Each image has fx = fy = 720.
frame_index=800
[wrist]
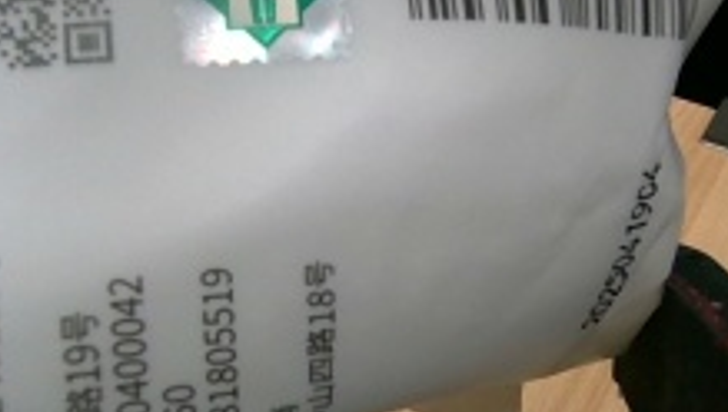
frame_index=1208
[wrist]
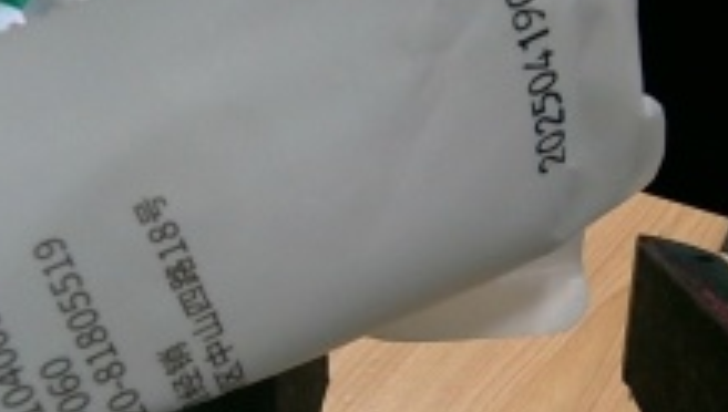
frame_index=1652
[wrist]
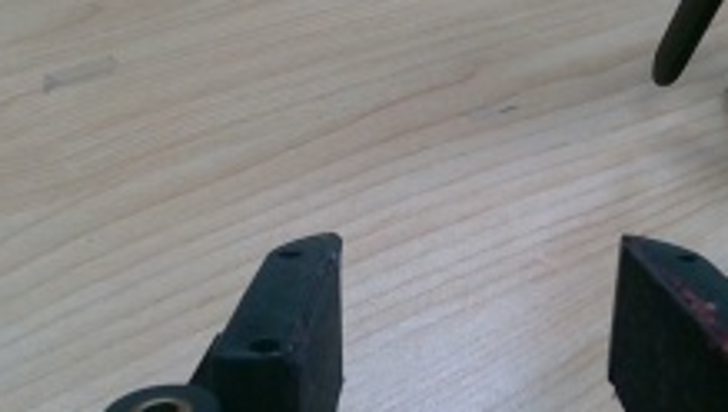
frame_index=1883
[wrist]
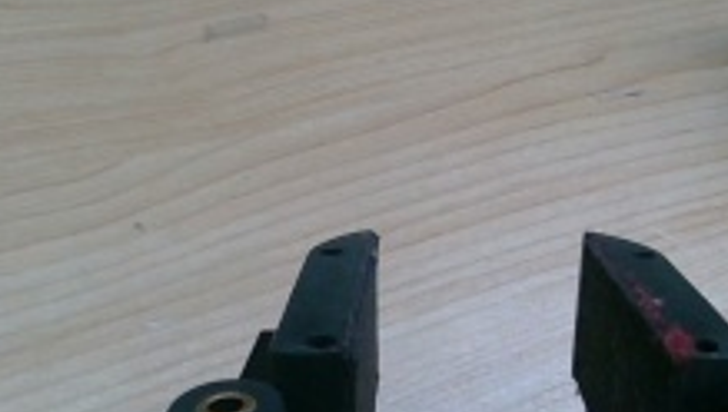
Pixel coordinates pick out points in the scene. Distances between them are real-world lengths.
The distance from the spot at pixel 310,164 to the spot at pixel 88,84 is 0.073 meters.
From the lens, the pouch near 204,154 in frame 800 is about 0.050 meters away.
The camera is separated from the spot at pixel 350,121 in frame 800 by 0.052 meters.
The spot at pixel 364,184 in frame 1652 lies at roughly 0.195 meters from the camera.
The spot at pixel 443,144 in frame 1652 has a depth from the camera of 0.209 meters.
